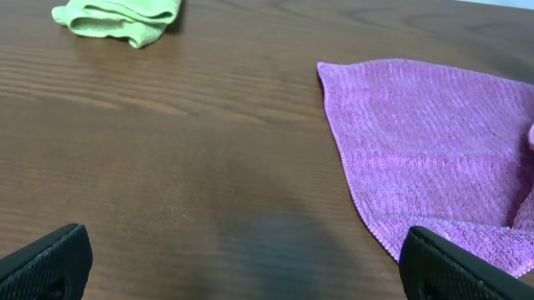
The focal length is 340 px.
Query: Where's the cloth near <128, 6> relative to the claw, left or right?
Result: left
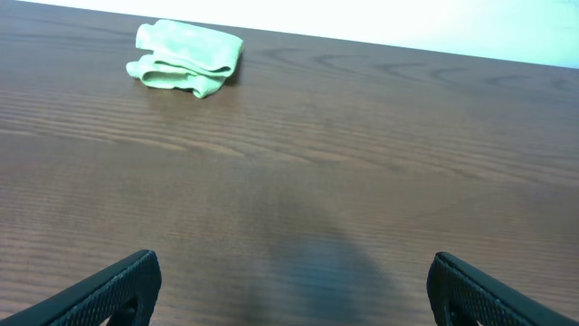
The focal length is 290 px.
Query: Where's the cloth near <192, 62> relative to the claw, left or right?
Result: left
